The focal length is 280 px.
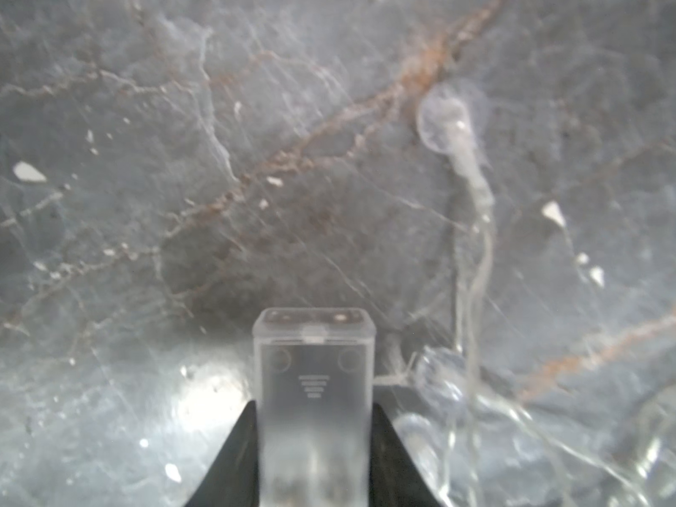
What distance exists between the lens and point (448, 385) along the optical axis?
99 millimetres

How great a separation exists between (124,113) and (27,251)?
52 mm

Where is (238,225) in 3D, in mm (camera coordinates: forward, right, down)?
(86, -31, -8)

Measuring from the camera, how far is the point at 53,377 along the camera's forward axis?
0.296ft

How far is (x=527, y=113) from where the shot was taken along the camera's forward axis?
0.285ft

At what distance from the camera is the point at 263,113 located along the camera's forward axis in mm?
81

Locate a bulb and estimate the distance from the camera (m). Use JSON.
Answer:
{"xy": [446, 118], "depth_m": 0.085}

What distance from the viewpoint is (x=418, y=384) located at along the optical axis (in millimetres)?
98

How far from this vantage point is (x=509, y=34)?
3.27 inches

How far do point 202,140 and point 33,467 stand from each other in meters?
0.126

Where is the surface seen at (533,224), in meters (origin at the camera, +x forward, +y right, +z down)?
(0.092, 0.060, -0.008)

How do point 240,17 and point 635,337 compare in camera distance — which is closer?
point 240,17

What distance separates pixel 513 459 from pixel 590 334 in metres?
0.049

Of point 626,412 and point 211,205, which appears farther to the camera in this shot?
point 626,412

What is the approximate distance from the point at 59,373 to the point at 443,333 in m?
0.130

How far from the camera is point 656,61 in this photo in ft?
0.286

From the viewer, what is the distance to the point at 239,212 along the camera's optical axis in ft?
0.280

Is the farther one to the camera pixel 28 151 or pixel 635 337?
pixel 635 337
